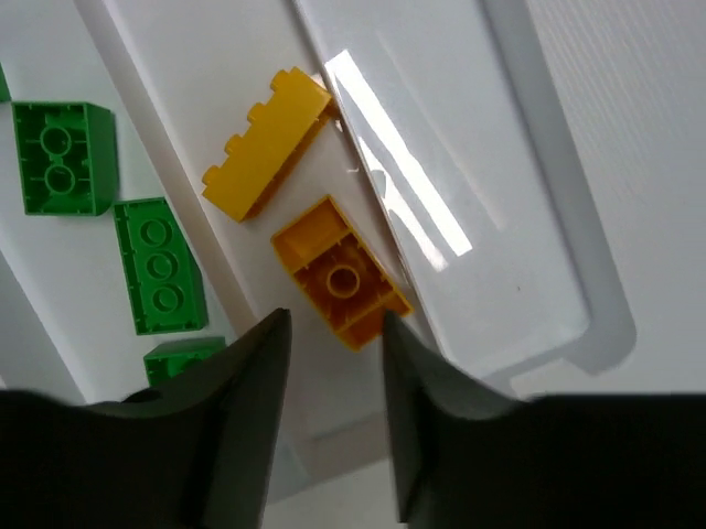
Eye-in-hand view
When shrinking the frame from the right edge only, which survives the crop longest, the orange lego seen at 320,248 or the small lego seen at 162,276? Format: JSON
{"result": "the small lego"}
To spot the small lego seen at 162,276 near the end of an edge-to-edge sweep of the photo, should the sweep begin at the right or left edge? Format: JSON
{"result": "right"}
